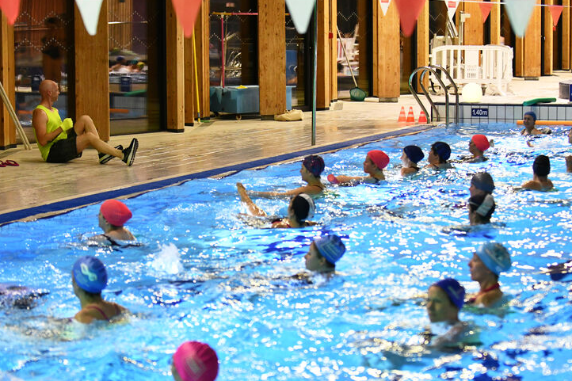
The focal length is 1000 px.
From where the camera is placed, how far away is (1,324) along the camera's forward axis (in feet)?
20.0

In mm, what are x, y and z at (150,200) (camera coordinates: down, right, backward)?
(96, -1355, -10039)

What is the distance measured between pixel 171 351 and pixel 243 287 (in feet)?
4.56

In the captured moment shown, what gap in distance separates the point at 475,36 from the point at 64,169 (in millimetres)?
19955

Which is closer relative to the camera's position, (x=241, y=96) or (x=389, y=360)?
(x=389, y=360)

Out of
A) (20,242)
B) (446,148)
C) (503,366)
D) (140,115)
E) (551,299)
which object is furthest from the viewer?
(140,115)

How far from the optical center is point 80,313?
5979 millimetres

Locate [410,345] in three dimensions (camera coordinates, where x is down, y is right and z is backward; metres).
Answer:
(0.90, 0.72, -5.79)

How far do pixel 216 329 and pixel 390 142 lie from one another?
967cm

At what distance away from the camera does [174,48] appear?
15.8m

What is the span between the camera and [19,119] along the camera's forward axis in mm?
13642

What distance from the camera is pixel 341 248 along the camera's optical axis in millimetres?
7061

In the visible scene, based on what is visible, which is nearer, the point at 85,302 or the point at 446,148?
the point at 85,302

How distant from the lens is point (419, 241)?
8625 millimetres

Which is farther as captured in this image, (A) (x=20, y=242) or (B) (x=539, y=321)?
(A) (x=20, y=242)

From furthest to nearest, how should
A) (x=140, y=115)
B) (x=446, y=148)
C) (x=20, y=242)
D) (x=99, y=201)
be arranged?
(x=140, y=115), (x=446, y=148), (x=99, y=201), (x=20, y=242)

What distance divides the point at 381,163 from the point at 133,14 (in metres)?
5.99

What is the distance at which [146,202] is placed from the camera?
9920 millimetres

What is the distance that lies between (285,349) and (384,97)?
18.6 meters

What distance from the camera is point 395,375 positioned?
5.39 metres

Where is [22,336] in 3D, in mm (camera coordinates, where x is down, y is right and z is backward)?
(865, -1564, -5917)

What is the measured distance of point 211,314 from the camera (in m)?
6.51

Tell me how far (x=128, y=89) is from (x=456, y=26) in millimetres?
16599
